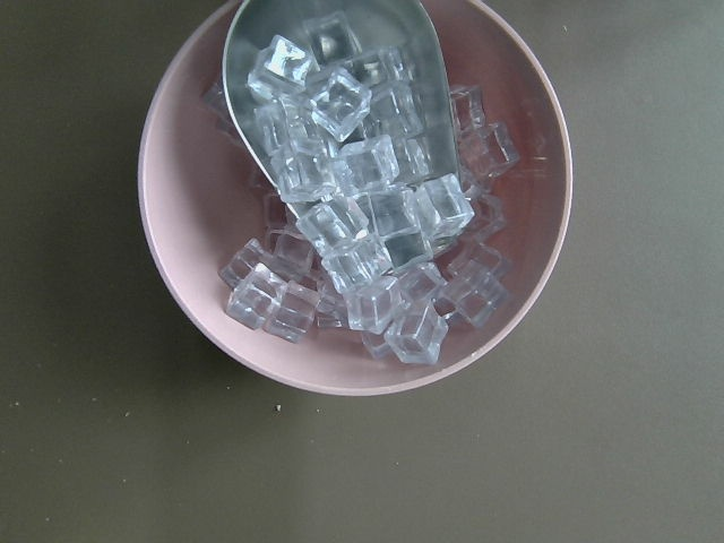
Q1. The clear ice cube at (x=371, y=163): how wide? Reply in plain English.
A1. The clear ice cube at (x=371, y=163): about 0.029 metres.

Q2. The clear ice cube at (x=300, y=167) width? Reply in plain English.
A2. About 0.026 metres, judging by the image.

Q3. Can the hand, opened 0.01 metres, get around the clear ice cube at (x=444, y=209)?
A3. No

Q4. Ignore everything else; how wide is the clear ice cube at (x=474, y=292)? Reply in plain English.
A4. Something like 0.026 metres.

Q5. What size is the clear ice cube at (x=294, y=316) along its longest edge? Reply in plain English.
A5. About 0.029 metres.

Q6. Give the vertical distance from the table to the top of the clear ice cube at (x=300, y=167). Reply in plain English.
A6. It reaches 0.092 metres.

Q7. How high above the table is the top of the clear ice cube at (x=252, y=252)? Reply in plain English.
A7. It reaches 0.054 metres.

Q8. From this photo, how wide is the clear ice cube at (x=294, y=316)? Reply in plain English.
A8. About 0.020 metres, judging by the image.

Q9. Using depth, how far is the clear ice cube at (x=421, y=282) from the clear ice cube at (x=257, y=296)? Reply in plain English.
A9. Somewhere around 0.084 metres.

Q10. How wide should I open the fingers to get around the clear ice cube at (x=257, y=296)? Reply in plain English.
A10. It measures about 0.031 metres.

